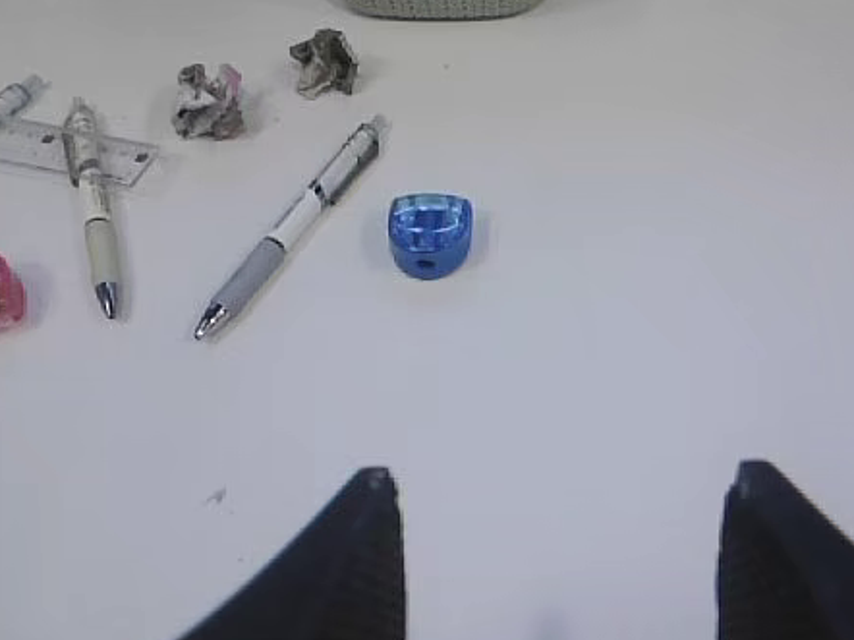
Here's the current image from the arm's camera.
Question: What forward distance along the gripper's pointing direction separates the fingertips from the grey-barrelled pen at 362,145?
Answer: 35.6 cm

Question: Would lining up on the blue sharpener mean heading right? Reply YES or NO.
Answer: NO

Question: What left-right shift would put the TCP in line with the grey-barrelled pen at 362,145?
Answer: left: 8.8 cm

Question: Forward distance along the approach axis, fingertips to the blue sharpener?
Answer: 30.2 cm

